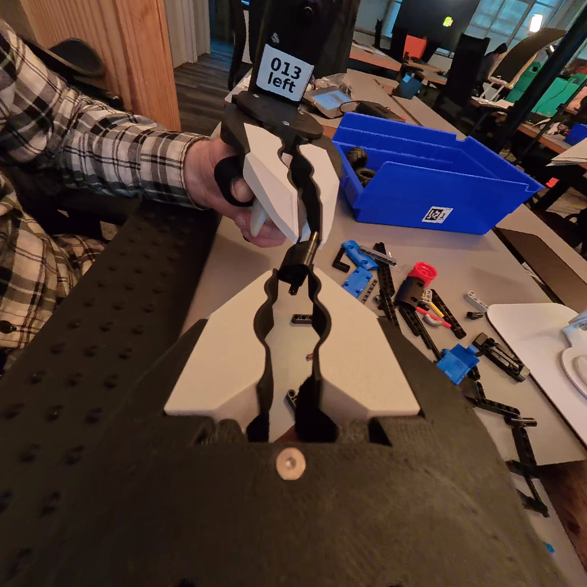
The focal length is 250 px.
Estimate how far from the lens the spot at pixel column 59, row 425 is. Measure in centimeters. Answer in JSON.
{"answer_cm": 15.3}

Estimate how far from the lens the spot at pixel column 369, row 301 is. Measure in centimeters. Answer in JSON.
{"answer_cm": 29.9}

Estimate how far from the lens the spot at pixel column 399, row 286 is. Measure in centimeters. Answer in JSON.
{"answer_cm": 32.9}

Estimate how far from the lens the spot at pixel column 198, row 99 is. Measure in centimeters. Answer in JSON.
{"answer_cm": 294.3}

